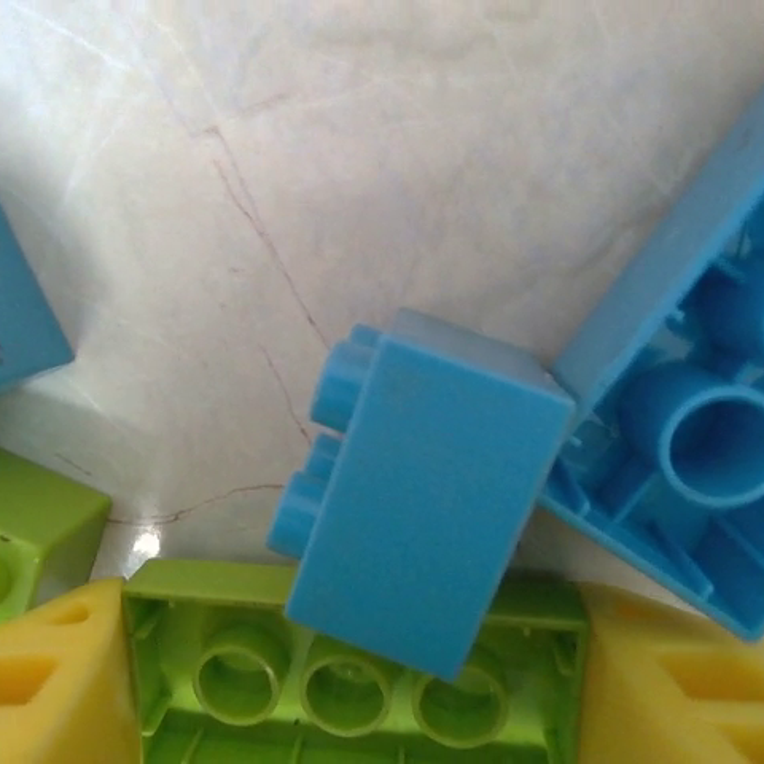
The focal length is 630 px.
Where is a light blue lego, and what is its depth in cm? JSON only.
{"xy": [403, 516], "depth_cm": 6.1}
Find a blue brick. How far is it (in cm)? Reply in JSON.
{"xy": [710, 460], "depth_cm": 6.9}
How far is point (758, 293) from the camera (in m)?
0.063
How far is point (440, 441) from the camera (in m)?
0.059
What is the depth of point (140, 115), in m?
0.087
